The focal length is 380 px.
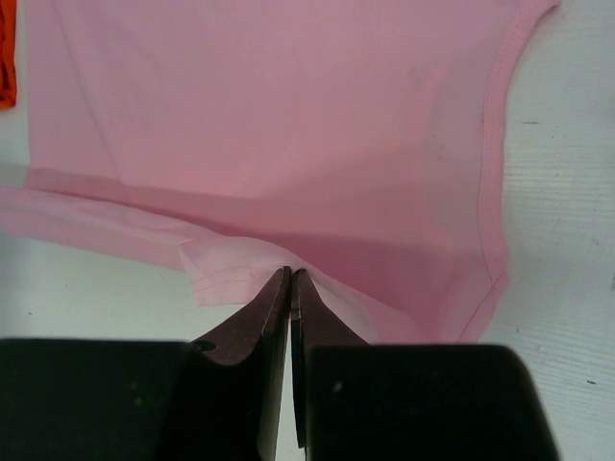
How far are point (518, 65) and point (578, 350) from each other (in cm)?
19.0

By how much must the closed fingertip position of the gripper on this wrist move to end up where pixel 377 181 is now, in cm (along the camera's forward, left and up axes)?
(14.4, -6.0, 5.9)

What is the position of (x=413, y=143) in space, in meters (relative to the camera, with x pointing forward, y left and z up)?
(0.279, -0.079, 0.069)

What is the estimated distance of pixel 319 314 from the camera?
0.322ft

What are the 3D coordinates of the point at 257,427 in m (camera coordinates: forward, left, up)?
(0.063, 0.009, -0.032)

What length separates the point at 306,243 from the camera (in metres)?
0.326

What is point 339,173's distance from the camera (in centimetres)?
30.7

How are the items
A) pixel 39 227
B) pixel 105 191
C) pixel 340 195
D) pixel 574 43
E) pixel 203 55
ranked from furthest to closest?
pixel 39 227
pixel 105 191
pixel 203 55
pixel 340 195
pixel 574 43

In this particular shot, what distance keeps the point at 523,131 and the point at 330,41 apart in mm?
161

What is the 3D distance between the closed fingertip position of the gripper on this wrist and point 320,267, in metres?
0.170

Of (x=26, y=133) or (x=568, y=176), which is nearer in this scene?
(x=568, y=176)

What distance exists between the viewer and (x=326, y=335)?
0.277 feet

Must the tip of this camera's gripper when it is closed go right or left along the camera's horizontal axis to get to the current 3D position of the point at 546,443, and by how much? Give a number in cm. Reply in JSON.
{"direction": "right", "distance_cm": 2.6}

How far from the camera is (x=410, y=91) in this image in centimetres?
27.6

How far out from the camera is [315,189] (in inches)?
12.50

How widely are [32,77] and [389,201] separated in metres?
0.505

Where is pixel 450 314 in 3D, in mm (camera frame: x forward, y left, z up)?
(277, -105, -58)

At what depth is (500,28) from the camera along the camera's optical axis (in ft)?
0.810

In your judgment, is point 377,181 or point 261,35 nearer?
point 377,181

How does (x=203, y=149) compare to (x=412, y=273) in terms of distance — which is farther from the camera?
(x=203, y=149)

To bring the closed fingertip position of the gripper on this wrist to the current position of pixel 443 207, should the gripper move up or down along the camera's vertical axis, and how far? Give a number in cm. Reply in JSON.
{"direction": "up", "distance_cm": 3.7}

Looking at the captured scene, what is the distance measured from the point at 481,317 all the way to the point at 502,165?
4.22 inches

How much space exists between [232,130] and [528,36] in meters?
0.243

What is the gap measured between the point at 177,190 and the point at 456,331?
0.294m

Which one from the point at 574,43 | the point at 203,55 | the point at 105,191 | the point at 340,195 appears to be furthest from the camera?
the point at 105,191

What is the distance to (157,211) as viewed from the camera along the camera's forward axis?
404 mm

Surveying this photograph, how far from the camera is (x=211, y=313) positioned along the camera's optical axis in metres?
0.380
